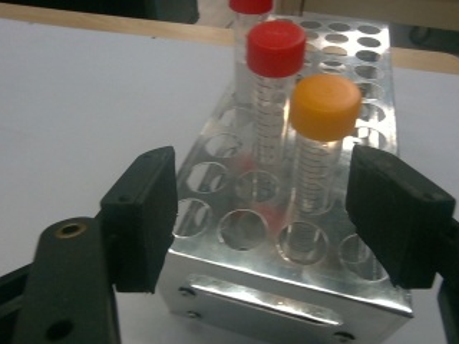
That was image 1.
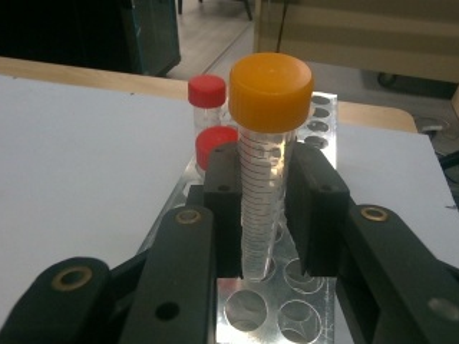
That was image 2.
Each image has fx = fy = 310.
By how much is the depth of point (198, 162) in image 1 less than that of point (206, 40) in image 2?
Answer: 2.52 m.
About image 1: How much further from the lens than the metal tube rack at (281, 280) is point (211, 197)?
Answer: 0.03 m.
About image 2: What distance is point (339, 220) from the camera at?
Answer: 0.08 m.
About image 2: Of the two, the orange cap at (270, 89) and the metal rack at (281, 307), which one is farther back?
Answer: The metal rack.
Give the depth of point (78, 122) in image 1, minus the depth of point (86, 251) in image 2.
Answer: 0.05 m.
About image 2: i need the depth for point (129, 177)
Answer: 0.32 m.
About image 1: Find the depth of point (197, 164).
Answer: 0.15 m.
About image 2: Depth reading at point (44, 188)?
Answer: 0.30 m.
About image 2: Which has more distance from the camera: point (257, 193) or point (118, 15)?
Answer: Point (118, 15).
